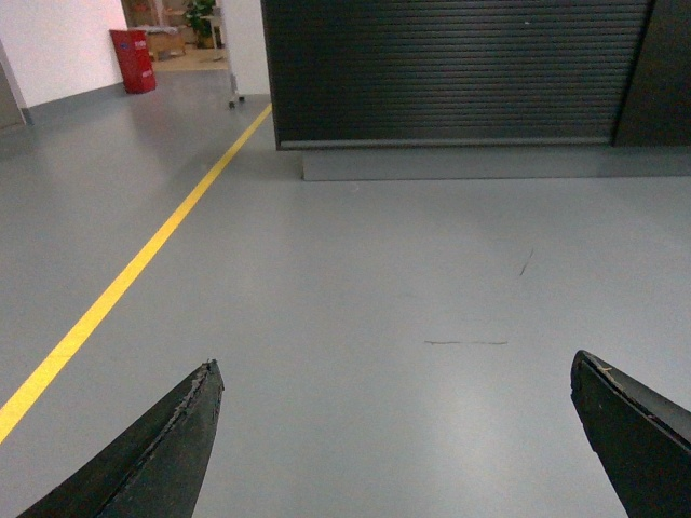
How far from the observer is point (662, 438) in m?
0.073

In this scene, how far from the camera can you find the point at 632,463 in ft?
0.264

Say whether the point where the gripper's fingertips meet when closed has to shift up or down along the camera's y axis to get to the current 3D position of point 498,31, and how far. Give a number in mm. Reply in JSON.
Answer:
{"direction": "up", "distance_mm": 862}

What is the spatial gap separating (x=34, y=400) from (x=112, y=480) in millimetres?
1019

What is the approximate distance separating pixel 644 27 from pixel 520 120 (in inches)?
19.40

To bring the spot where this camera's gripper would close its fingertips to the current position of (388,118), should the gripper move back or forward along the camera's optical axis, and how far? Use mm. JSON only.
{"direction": "forward", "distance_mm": 1585}

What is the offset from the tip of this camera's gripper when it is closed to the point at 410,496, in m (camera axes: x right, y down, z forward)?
(0.076, 0.344, 0.583)

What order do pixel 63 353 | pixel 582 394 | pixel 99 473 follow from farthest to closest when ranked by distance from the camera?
pixel 63 353
pixel 582 394
pixel 99 473

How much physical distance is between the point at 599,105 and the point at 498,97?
1.306 feet

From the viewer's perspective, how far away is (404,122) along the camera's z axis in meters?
1.695

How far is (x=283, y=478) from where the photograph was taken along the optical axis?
0.709 m

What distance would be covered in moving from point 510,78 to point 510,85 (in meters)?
0.027

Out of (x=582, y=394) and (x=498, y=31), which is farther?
(x=498, y=31)

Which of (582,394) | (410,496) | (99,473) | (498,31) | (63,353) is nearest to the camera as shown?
(99,473)

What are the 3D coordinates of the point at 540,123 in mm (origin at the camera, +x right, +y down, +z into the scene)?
(717, -565, 1697)

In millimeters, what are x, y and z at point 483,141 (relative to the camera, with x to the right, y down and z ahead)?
(501, -502, 1732)

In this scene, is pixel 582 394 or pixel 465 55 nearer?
pixel 582 394

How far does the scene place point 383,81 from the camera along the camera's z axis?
1618 millimetres

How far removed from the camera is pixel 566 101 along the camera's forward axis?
5.436 feet

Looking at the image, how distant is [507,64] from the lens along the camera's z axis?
62.59 inches

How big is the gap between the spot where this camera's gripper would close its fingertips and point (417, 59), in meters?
1.688

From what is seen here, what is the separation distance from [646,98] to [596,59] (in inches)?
10.12

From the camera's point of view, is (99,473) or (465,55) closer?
(99,473)

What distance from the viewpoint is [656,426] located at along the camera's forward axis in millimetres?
74

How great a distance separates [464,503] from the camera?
0.675 meters

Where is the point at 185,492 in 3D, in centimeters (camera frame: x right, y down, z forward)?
(-3.3, 4.4, 8.3)

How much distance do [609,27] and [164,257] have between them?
1709mm
